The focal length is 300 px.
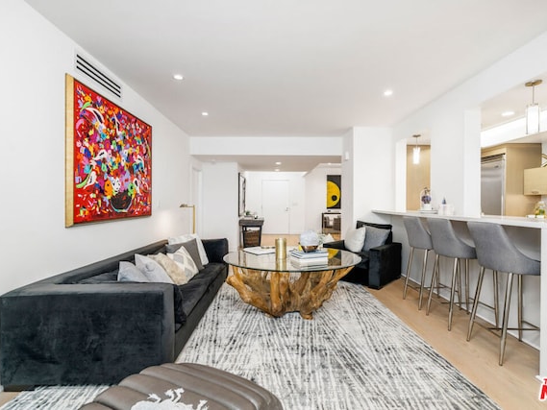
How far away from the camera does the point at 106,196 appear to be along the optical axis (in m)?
2.76

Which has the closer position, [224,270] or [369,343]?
[369,343]

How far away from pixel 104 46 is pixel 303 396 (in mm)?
3001

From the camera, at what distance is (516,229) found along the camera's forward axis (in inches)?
102

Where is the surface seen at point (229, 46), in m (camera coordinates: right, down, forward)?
(-0.36, -1.30, 2.45)

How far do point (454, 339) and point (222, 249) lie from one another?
9.18 feet

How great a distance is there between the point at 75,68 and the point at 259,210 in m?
8.40

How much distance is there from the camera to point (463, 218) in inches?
107

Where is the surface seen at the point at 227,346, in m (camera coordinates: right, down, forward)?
(-0.37, 1.14, 2.42)

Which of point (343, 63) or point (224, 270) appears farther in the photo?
point (224, 270)

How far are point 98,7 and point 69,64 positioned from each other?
2.05 ft

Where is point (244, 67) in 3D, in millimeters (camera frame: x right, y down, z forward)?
(-271, -1301, 2832)

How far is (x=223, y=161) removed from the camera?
699 centimetres

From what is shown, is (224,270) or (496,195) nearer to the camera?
(224,270)

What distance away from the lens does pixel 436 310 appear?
3.21 m

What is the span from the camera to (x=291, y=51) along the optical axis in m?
2.53

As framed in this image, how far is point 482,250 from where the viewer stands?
229 centimetres

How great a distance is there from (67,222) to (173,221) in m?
2.45

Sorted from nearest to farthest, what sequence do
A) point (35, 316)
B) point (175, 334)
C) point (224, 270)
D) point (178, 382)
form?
point (178, 382) → point (35, 316) → point (175, 334) → point (224, 270)

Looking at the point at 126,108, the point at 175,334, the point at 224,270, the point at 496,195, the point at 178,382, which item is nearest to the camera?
the point at 178,382

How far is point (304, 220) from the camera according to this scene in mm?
10555

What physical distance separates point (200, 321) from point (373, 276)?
2.36 metres

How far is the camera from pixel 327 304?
11.1ft
